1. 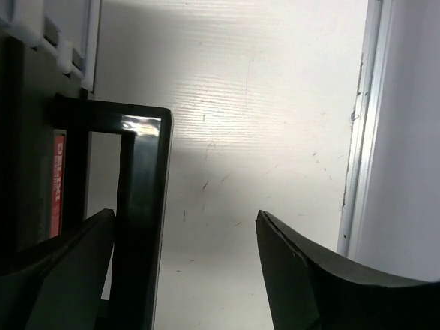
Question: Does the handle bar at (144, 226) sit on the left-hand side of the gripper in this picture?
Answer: Yep.

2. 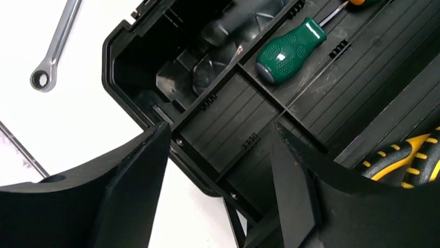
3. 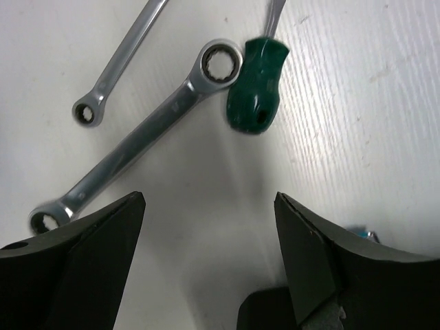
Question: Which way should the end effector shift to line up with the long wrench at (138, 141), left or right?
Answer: Left.

